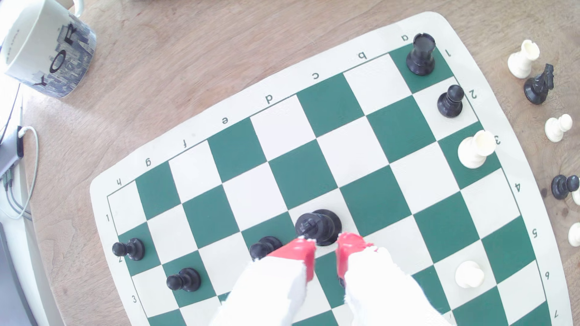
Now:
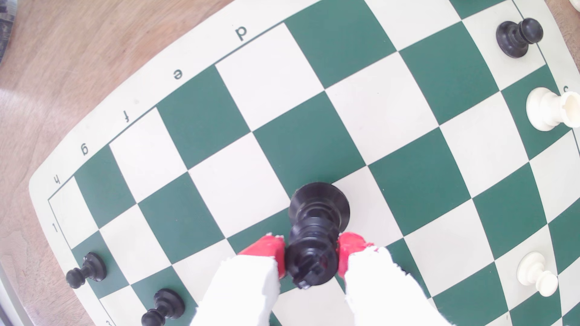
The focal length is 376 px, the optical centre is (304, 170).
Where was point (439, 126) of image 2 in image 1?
[389, 164]
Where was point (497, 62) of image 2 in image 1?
[436, 122]
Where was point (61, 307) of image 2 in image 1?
[91, 285]
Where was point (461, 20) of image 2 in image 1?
[412, 94]
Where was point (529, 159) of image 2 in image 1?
[460, 189]
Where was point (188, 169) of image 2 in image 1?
[222, 183]
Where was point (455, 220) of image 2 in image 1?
[400, 230]
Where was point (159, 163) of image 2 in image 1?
[202, 177]
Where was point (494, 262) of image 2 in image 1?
[433, 265]
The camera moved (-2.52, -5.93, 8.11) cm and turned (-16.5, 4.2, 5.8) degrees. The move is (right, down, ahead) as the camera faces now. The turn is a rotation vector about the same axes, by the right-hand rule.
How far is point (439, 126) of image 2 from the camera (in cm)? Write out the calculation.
Same point in image 1: (389, 164)
Lens distortion: too large to triangulate
Depth by eye ≈ 15.7 cm
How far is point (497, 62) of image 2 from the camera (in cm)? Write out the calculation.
Same point in image 1: (436, 122)
Lens distortion: too large to triangulate
Depth by eye ≈ 14.8 cm
